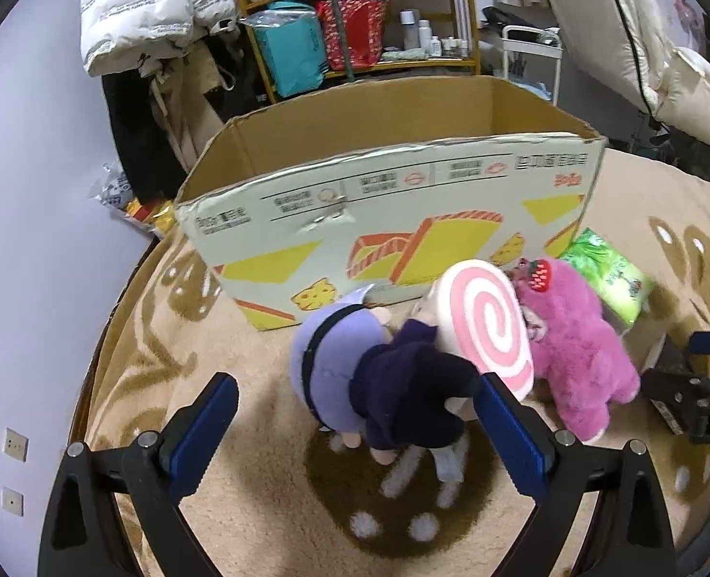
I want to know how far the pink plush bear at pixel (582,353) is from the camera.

about 0.116 m

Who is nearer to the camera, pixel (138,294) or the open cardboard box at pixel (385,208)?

the open cardboard box at pixel (385,208)

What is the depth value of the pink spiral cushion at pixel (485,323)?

about 0.130 m

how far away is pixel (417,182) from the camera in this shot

about 0.126 m

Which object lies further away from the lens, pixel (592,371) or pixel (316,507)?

pixel (316,507)

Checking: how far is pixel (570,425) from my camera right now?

about 0.120 m

